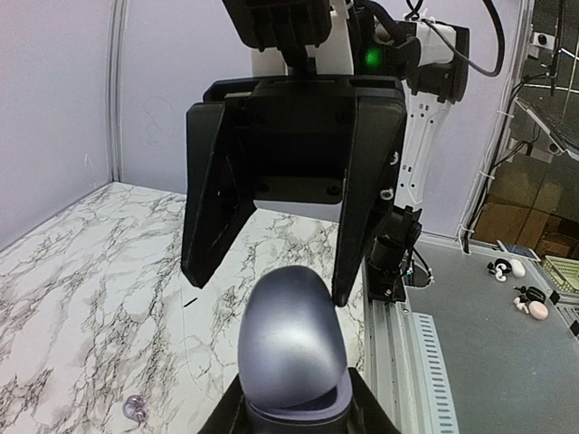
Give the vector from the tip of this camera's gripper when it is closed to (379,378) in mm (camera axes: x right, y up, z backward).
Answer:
(109, -150, -262)

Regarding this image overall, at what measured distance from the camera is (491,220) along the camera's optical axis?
2352mm

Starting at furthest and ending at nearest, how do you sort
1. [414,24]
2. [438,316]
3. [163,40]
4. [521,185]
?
[521,185]
[163,40]
[438,316]
[414,24]

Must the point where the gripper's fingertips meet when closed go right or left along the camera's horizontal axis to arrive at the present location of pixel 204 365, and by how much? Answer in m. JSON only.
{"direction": "left", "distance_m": 0.112}

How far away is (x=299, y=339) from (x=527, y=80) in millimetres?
773

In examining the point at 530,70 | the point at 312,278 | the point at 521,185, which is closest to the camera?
the point at 312,278

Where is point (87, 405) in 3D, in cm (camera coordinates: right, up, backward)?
(-23.4, -20.6, -24.6)

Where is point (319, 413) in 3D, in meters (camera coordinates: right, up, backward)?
(0.006, -0.043, -0.060)

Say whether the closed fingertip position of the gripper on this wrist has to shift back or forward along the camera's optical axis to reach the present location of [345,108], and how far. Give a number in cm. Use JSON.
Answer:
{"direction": "forward", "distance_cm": 3.0}

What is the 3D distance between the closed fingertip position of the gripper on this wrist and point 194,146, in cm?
10.0

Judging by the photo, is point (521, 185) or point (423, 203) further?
point (521, 185)

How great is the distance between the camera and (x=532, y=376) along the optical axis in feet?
1.15

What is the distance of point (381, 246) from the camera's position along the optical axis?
0.54 metres

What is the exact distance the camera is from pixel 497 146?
23.99 inches

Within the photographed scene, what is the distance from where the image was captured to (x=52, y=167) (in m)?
0.57

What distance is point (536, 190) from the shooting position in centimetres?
216.3

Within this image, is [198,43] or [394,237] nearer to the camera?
[394,237]

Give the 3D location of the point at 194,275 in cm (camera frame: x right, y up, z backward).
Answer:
(-3.7, -1.9, -10.9)

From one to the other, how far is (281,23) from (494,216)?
9.395 feet

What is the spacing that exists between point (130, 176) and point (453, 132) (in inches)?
35.41

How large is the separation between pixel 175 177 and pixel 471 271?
80.2 centimetres

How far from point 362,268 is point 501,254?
0.46m

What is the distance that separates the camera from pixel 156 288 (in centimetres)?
44.2

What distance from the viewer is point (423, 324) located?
456mm

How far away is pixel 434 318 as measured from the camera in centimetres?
47.0

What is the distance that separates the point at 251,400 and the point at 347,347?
0.36 m

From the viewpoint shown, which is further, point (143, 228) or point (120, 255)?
point (143, 228)
